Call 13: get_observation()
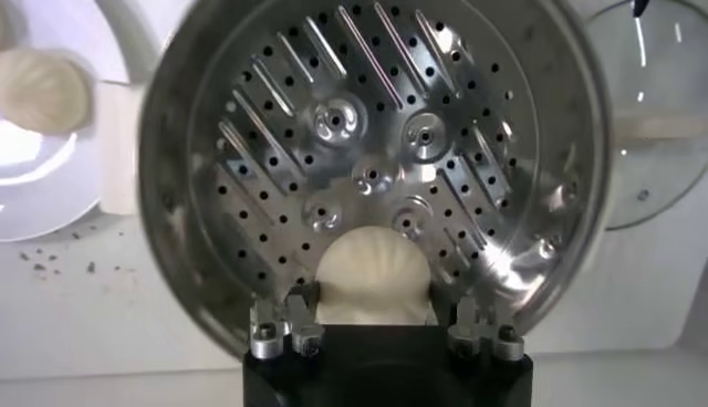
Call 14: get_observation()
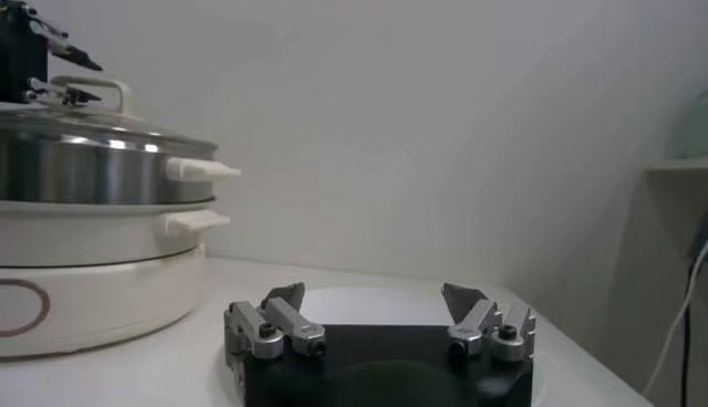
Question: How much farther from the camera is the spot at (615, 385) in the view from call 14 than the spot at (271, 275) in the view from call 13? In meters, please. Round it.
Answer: 0.09 m

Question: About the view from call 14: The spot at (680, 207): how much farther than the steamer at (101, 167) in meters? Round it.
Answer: 0.41 m

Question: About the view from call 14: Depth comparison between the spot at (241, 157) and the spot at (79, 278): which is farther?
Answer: The spot at (241, 157)

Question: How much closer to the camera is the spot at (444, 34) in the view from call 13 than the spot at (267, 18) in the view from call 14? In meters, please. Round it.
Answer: 0.44 m

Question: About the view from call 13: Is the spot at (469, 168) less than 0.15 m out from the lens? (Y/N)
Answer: N

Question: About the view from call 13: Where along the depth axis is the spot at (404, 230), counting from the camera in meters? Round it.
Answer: 0.31 m

